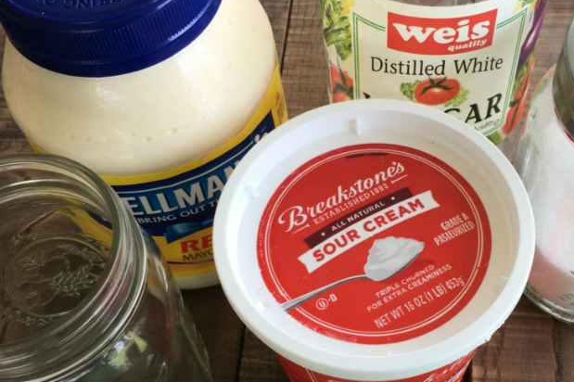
> How far apart are the sour cream tub seen at [375, 258] and the weis logo seen at [440, 33] in real space, point to point?
The segment joining the sour cream tub seen at [375, 258] and the weis logo seen at [440, 33] has a length of 9.7 cm.
> Compute the norm of the vector from pixel [568, 178] to pixel [555, 250].
Pixel [568, 178] and pixel [555, 250] are 3.4 cm apart.
> What distance separates pixel [368, 137] from pixel [141, 3]?
The 3D distance between pixel [368, 137] and pixel [141, 3] comes to 10.6 cm.
> Give me the depth of the sour cream tub seen at [375, 258].
In camera coordinates, the sour cream tub seen at [375, 258] has a depth of 44.1 cm.
> From the camera's viewpoint, is pixel [555, 250] closer in than pixel [141, 3]?
No
> Find the distance between the weis logo seen at [440, 33] and the camera.
The estimated depth of the weis logo seen at [440, 33] from the camera is 46.5 cm.
> Can you tell if pixel [368, 137] is more than 36 cm away from the camera?
Yes
> Estimate the distance between the camera and pixel [568, 178].
The distance from the camera to pixel [568, 178] is 47.8 cm.
